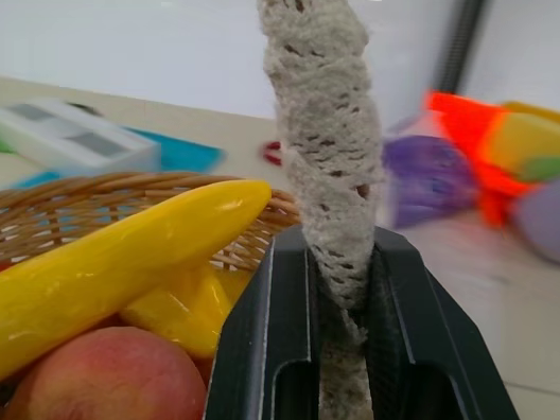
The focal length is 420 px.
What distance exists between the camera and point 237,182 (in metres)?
0.20

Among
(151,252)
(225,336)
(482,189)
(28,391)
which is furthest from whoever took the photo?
(482,189)

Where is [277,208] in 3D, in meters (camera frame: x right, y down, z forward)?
(-0.001, -0.001, 0.231)

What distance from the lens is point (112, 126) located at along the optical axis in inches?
18.40

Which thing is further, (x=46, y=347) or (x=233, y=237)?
(x=233, y=237)

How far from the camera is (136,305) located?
6.37 inches

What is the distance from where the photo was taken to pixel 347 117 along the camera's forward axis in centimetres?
6.9

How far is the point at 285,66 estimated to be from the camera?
0.225ft

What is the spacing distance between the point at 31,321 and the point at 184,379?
0.06m

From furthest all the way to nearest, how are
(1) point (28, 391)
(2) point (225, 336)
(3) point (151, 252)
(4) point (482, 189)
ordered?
(4) point (482, 189) > (3) point (151, 252) > (1) point (28, 391) > (2) point (225, 336)

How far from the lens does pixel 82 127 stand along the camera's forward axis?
453 millimetres

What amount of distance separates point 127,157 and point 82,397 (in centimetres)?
31.9

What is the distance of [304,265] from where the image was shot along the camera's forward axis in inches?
2.74

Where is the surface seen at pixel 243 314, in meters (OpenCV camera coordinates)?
(-0.006, 0.016, 0.064)

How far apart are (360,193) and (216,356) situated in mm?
36

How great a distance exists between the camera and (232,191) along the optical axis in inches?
7.63

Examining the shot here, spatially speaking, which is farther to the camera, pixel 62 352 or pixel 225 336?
pixel 62 352

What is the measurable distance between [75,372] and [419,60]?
0.80m

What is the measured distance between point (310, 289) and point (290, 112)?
0.03 metres

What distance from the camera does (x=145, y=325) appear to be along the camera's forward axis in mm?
162

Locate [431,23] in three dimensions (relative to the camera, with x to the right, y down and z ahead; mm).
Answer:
(274, -337, 755)

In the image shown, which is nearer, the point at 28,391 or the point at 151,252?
the point at 28,391

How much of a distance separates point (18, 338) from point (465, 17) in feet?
2.71
